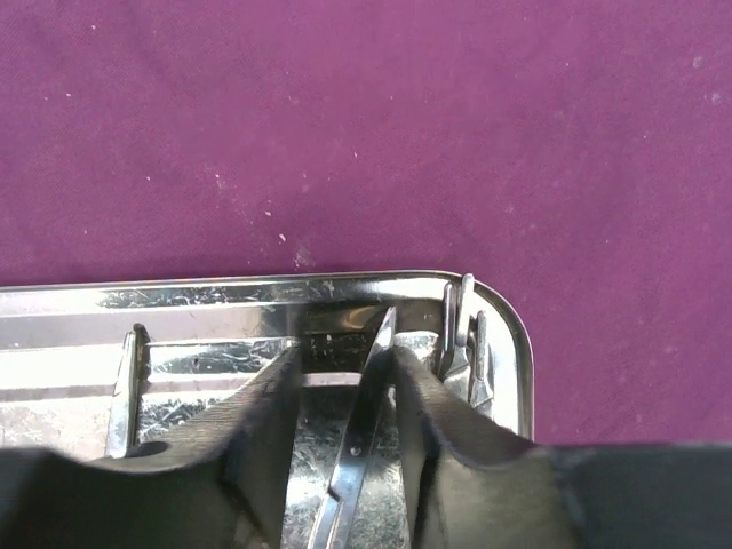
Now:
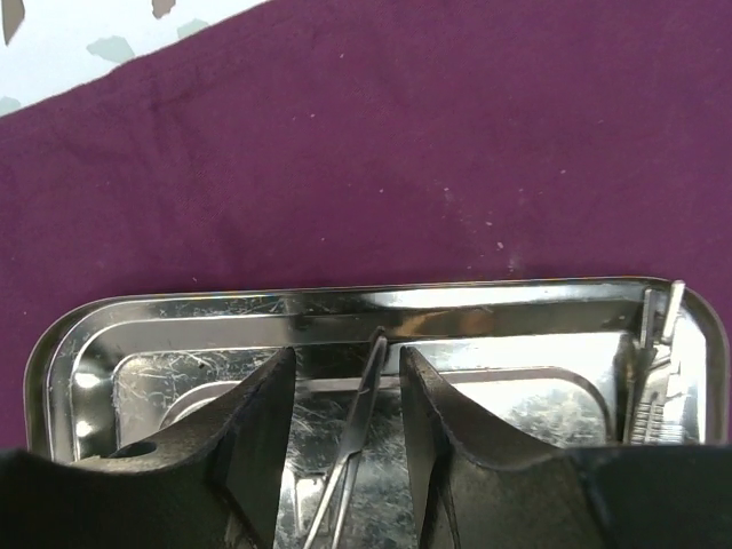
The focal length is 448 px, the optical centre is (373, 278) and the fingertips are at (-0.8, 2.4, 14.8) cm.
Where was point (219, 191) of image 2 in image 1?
out of view
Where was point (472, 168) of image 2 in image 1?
[248, 152]
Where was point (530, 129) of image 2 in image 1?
[313, 108]
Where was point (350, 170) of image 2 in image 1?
[111, 155]
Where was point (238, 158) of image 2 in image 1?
out of view
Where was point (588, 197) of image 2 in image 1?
[385, 182]
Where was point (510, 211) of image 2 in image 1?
[293, 199]
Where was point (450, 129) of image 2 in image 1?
[221, 109]
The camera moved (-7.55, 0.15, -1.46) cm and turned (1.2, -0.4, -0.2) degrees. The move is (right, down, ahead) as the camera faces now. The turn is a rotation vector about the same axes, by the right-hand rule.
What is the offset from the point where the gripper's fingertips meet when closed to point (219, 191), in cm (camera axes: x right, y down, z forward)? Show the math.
Same point in image 1: out of view, so can't triangulate
Estimated depth ≈ 15.8 cm
Right of the camera = (x − centre x) × depth / focal length = (219 − 373) × 15.8 / 448 = -5.4 cm
Down from the camera = (y − centre y) × depth / focal length = (191 − 278) × 15.8 / 448 = -3.1 cm
Offset = (right, down, depth) − fingertips = (-5.4, -3.1, 15.8) − (-0.8, 2.4, 14.8) = (-4.6, -5.5, 1.0) cm
Is that point where the fingertips would close? no
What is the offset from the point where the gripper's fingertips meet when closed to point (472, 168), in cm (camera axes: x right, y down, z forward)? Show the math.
Same point in image 1: (248, 152)
Lens distortion: small
Corrected for the turn = (248, 152) rotated by (-1.2, 0.4, 0.2) degrees = (252, 162)
Shift in x = 252 − 472 = -220 px
Pixels from centre = 252 − 373 = -121 px
Depth = (focal length × move right − pixels from centre × move ahead) / shift = (448 × (-7.55) − (-121) × (-1.46)) / (-220) = (-3382.4 − 176.66) / (-220) = -3559.06 / (-220) = 16.2 cm
Right of the camera = (x − centre x) × depth / focal length = (472 − 373) × 16.2 / 448 = 3.6 cm
Down from the camera = (y − centre y) × depth / focal length = (168 − 278) × 16.2 / 448 = -4.0 cm
Offset = (right, down, depth) − fingertips = (3.6, -4.0, 16.2) − (-0.8, 2.4, 14.8) = (4.4, -6.4, 1.4) cm
Is that point where the fingertips would close? no
